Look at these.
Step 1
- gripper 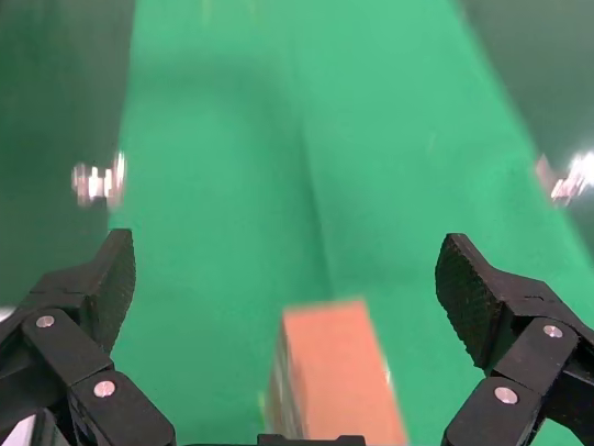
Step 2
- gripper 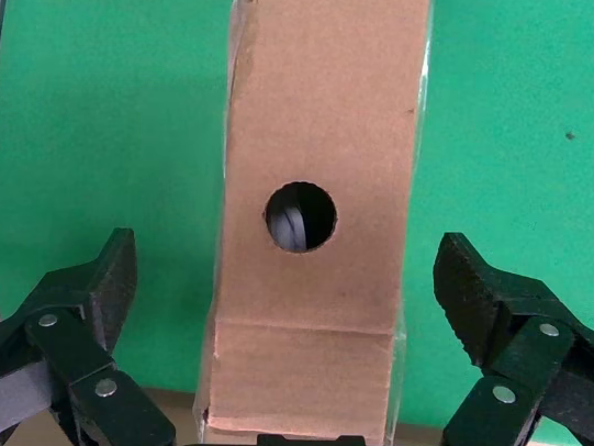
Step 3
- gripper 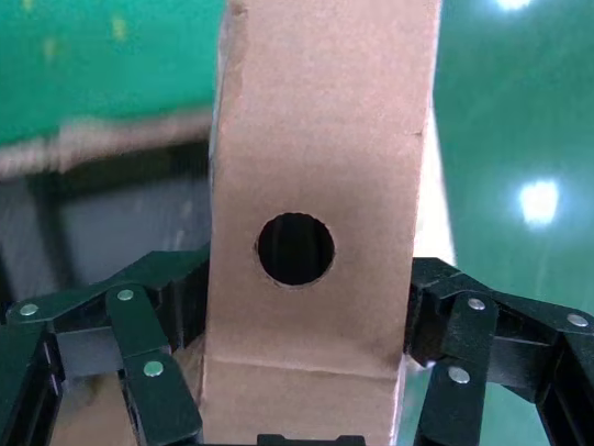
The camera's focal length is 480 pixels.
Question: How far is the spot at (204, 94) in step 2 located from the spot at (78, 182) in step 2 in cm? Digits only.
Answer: 12.6

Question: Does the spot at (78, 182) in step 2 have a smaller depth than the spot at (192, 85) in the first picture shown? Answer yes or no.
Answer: Yes.

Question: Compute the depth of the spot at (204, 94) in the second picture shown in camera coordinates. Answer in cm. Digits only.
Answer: 38.0

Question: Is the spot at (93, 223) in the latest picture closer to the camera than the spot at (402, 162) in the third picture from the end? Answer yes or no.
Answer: Yes.

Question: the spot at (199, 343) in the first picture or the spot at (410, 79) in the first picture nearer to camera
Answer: spot at (199, 343) in the first picture

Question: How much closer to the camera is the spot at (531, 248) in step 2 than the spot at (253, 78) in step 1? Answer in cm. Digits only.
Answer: 32.2

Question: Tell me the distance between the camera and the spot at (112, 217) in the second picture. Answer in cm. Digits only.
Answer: 38.3

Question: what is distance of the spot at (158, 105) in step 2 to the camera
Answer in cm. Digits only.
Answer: 37.9

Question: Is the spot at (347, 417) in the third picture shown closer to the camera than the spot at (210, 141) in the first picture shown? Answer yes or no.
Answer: Yes.

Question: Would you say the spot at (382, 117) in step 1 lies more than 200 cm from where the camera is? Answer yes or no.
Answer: No.

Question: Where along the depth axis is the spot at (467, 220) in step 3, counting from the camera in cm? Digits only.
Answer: 70.4

